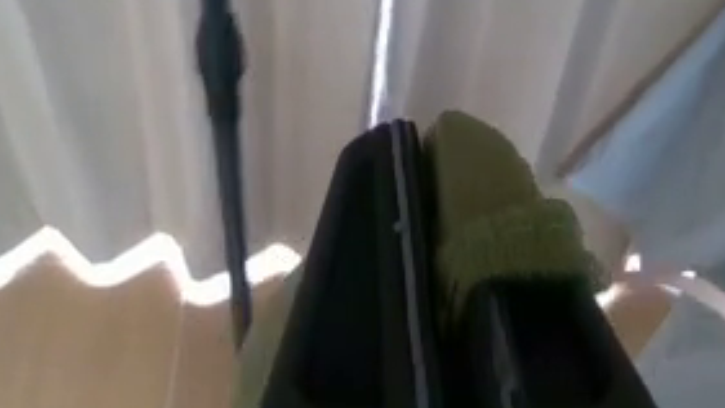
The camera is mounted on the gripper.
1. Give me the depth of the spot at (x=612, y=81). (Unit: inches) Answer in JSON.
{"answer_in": 37.6}
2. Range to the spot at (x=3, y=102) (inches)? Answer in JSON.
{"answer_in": 40.0}
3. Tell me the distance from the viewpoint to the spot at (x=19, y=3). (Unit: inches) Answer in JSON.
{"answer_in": 34.5}
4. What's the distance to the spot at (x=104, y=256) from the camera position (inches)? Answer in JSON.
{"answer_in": 51.8}
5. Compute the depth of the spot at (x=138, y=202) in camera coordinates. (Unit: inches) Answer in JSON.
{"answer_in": 46.6}
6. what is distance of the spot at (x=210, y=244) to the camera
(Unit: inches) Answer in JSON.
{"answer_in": 49.7}
